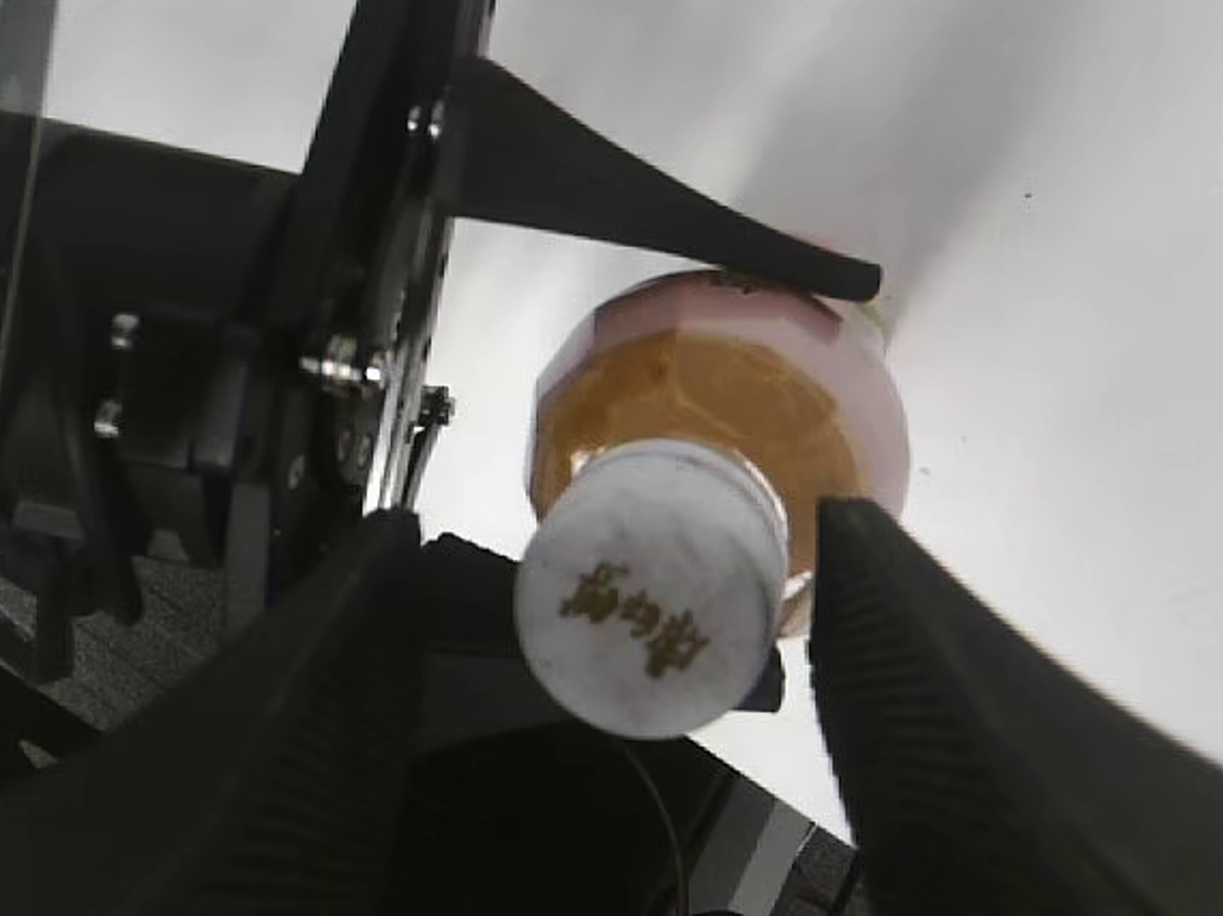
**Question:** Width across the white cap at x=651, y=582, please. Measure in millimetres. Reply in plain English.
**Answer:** About 29mm across.

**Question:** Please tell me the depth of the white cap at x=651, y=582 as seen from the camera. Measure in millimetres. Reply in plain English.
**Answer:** Roughly 115mm from the viewpoint.

